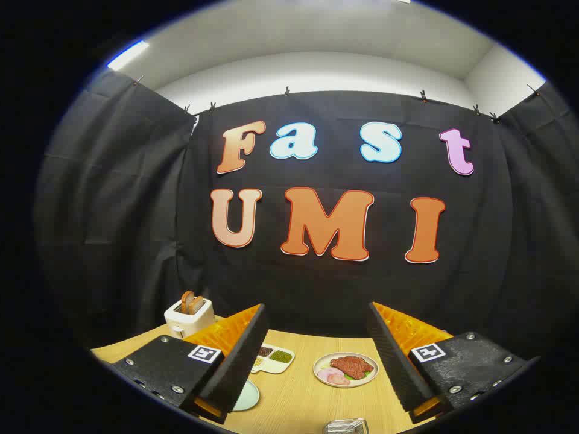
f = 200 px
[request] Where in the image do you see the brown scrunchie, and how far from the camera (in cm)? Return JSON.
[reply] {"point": null, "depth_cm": null}
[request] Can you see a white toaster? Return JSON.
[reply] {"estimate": true}
